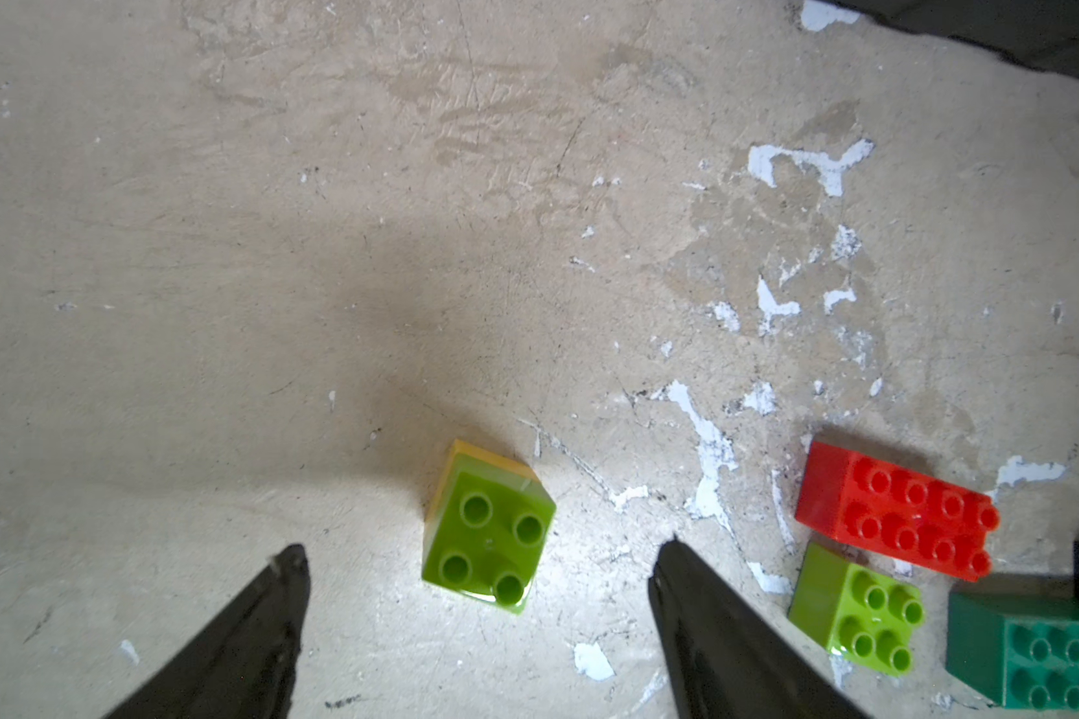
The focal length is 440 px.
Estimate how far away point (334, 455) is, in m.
0.159
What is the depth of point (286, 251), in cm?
16.0
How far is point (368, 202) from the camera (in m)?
0.164
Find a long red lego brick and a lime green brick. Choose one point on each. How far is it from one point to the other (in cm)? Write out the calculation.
Long red lego brick: at (879, 506), depth ~ 16.2 cm
Lime green brick: at (857, 612), depth ~ 15.9 cm
Offset across the image ~ 3.7 cm
Depth offset = 16.2 - 15.9 = 0.3 cm
Distance = sqrt(offset across the image**2 + depth offset**2) = sqrt(3.7**2 + 0.3**2) = 3.7 cm
